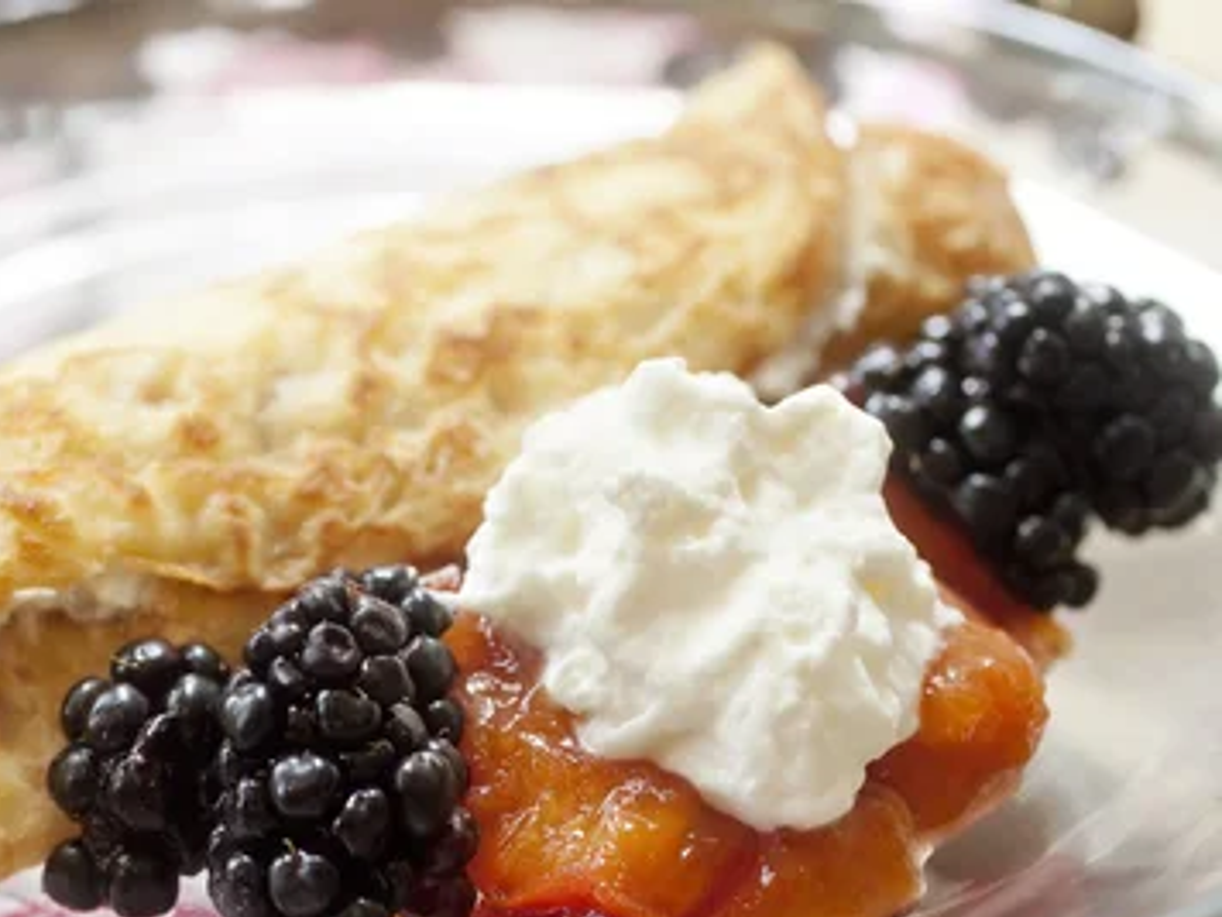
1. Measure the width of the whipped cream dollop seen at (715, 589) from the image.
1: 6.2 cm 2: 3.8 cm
2
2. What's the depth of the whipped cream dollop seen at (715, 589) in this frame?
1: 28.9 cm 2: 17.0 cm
1
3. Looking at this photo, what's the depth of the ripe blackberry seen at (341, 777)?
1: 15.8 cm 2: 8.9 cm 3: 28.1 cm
3
